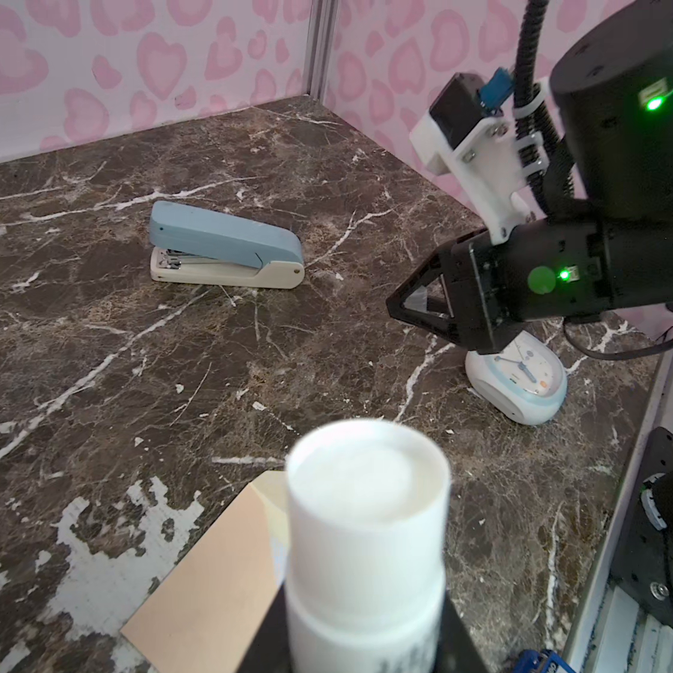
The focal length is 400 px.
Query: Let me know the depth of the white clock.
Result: Roughly 15.8 inches.
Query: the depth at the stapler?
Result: Roughly 15.3 inches.
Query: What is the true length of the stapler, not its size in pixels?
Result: Roughly 5.5 inches.
